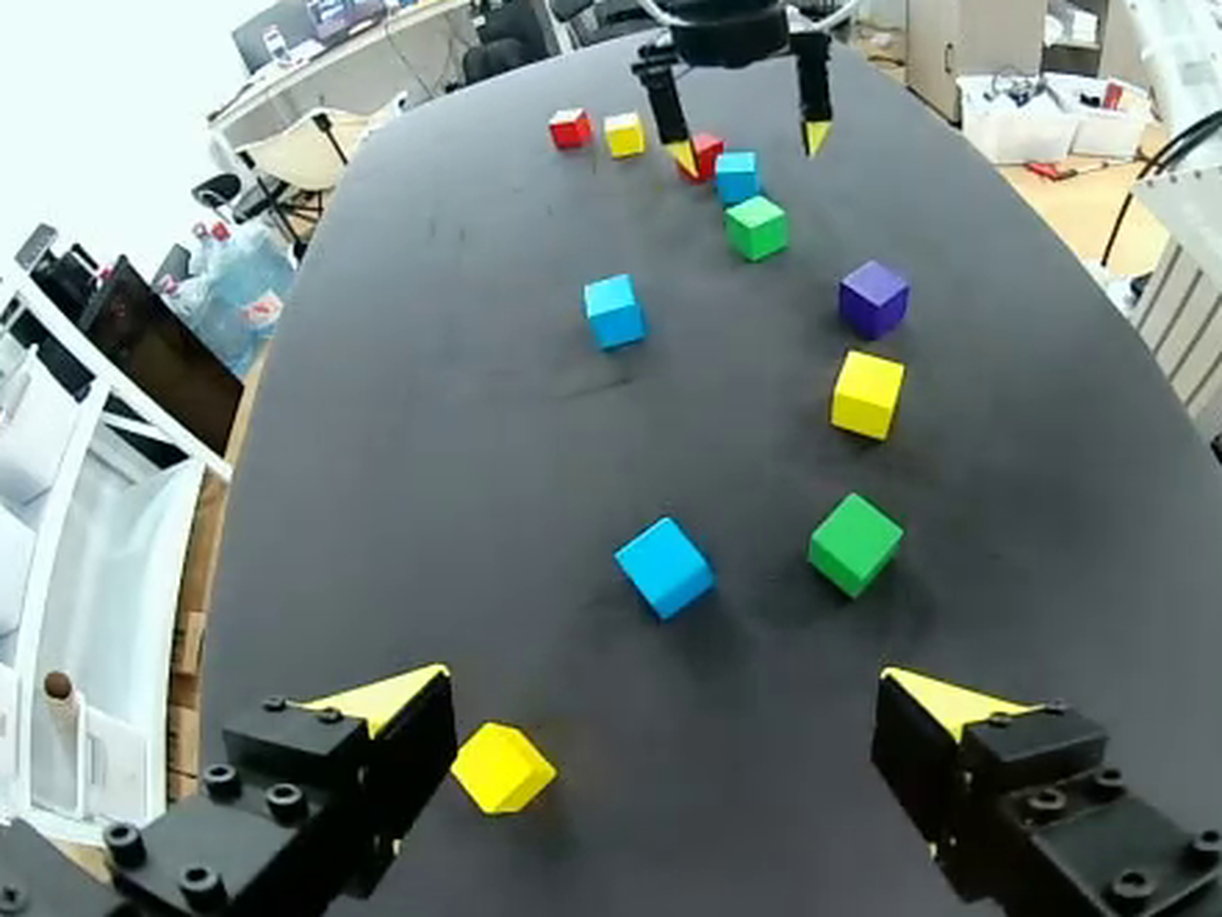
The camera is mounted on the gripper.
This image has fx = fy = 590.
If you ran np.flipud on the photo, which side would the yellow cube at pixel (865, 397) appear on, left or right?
right
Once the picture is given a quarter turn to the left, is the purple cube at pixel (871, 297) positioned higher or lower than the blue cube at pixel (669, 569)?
higher
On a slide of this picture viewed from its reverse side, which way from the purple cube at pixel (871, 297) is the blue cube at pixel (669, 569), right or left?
right
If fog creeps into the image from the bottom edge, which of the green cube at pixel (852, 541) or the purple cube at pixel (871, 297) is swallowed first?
the green cube
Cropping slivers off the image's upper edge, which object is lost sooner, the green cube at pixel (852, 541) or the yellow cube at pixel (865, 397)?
the yellow cube
